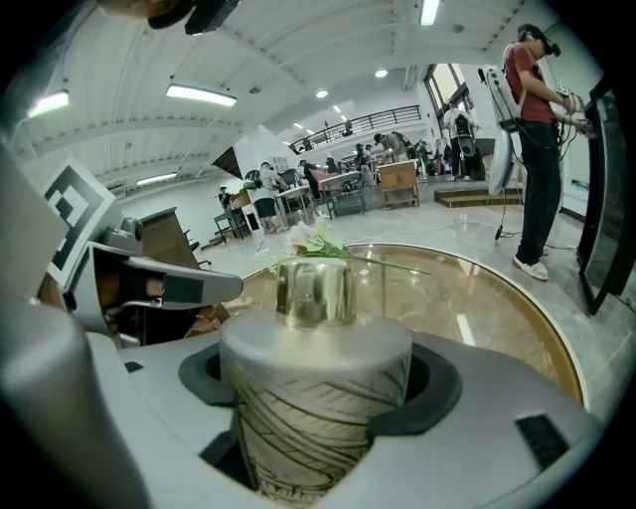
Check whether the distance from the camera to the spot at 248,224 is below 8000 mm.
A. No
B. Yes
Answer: B. Yes
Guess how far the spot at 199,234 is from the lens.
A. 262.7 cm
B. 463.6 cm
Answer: B. 463.6 cm
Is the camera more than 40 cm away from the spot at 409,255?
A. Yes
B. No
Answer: B. No
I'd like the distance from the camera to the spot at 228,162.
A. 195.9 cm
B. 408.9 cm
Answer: B. 408.9 cm
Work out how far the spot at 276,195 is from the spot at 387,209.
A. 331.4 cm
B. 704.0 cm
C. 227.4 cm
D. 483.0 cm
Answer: C. 227.4 cm
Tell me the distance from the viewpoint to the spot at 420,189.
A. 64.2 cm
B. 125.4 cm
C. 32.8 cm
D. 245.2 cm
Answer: D. 245.2 cm
